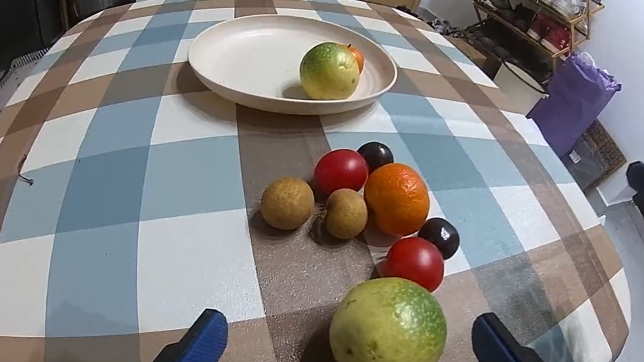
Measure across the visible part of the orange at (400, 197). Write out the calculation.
Physical span ~ 3.3 cm
Endpoints: (371, 211), (426, 186)
Apparent span = sqrt((426 - 371)**2 + (211 - 186)**2) = 60 px
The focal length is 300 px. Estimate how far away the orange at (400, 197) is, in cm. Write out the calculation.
Depth = focal length * physical span / apparent span = 300 * 3.3 / 60 = 16.5 cm
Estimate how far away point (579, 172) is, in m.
1.130
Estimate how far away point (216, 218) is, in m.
0.159
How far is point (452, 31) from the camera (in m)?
1.619
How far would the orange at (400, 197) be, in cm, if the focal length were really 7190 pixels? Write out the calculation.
Depth = focal length * physical span / apparent span = 7190 * 3.3 / 60 = 395.4 cm
